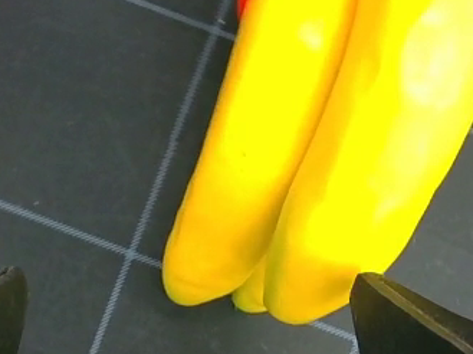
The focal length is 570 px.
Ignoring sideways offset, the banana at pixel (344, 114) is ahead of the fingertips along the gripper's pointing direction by 0.031 m.
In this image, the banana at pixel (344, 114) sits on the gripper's right.
